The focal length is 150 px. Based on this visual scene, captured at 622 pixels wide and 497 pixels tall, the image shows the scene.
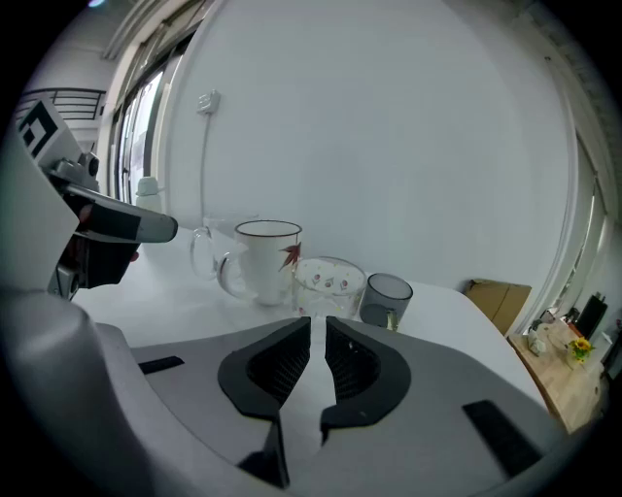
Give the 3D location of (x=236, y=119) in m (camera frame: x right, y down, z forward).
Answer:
(-0.264, -0.434, 0.369)

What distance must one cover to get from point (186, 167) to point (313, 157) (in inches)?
22.04

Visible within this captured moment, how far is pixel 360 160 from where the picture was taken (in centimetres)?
35.3

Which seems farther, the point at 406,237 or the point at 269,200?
the point at 269,200

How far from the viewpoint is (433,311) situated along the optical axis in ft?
0.630

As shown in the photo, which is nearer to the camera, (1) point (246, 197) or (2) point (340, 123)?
(2) point (340, 123)

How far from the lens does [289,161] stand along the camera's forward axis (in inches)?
15.34

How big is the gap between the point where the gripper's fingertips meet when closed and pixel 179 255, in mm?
346

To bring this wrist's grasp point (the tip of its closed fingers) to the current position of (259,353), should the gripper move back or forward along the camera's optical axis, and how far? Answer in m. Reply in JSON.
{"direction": "back", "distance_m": 0.045}

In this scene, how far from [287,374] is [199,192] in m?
0.677

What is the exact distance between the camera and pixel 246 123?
36.9 cm

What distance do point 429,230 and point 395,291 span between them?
0.348 m

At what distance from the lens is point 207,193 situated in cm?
47.8

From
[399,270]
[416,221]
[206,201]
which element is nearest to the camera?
[416,221]

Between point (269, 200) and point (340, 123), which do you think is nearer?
point (340, 123)

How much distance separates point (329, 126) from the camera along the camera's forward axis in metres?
0.336

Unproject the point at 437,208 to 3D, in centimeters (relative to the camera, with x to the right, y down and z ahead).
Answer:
(35.9, -11.5, 34.7)

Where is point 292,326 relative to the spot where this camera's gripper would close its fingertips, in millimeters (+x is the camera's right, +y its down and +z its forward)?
(-8, 1, -14)

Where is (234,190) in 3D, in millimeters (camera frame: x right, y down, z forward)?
(-275, -197, 452)

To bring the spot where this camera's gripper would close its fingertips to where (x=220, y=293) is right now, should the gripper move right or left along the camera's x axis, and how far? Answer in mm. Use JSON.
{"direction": "left", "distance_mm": 133}

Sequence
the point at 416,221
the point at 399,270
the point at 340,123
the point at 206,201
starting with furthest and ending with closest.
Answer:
the point at 206,201, the point at 399,270, the point at 416,221, the point at 340,123

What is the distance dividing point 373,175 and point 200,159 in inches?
24.77

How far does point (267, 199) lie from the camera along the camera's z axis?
43.9cm

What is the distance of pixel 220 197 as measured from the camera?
47.2 cm

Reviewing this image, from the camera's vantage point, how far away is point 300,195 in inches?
16.37

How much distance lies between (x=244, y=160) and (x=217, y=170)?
128 millimetres

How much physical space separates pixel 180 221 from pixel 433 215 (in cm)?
101.7
